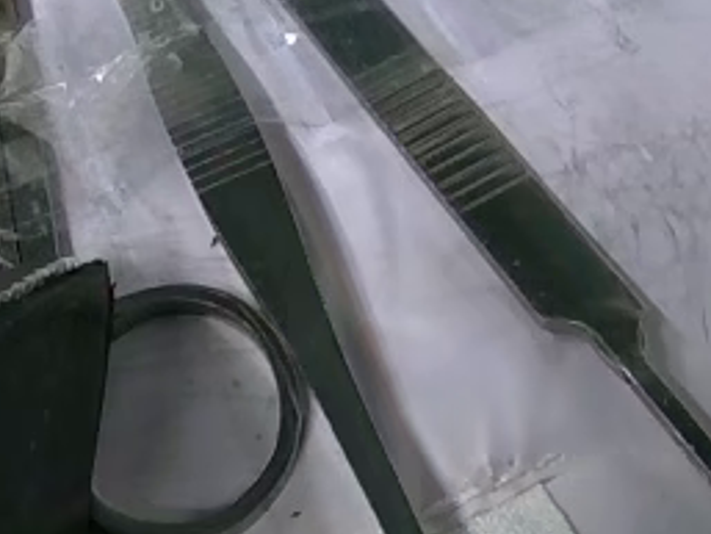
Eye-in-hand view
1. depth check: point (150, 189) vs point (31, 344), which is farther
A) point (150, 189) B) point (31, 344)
A
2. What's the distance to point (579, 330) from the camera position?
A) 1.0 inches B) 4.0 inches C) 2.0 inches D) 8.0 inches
B
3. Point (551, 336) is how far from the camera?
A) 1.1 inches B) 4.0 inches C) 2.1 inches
B
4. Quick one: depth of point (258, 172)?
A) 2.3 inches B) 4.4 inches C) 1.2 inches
B
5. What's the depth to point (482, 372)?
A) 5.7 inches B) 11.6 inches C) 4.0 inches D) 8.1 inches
C
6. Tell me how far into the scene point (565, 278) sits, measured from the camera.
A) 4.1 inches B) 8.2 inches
A
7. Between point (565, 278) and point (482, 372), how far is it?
0.5 inches
